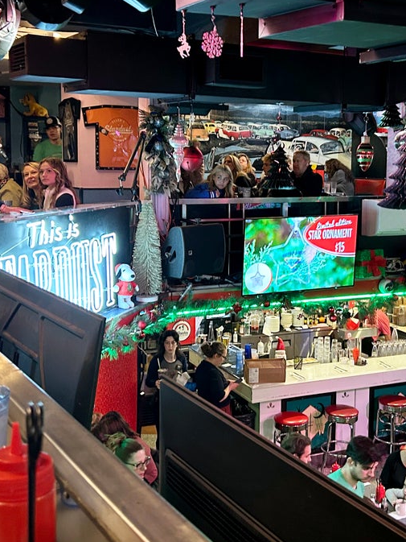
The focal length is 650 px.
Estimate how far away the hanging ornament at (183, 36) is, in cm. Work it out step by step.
Endpoints: (184, 10), (184, 59)
Real size ≈ 32.0 cm
Size in pixels = 59 − 10 = 49 px
Distance from the camera = focal length × real size ÷ size in pixels = 650 × 32.0 ÷ 49 = 424.5 cm
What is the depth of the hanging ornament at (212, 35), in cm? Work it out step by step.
Endpoints: (214, 5), (207, 57)
Real size ≈ 36.5 cm
Size in pixels = √((214 − 207)² + (57 − 5)²) = 52 px
Distance from the camera = focal length × real size ÷ size in pixels = 650 × 36.5 ÷ 52 = 456.2 cm
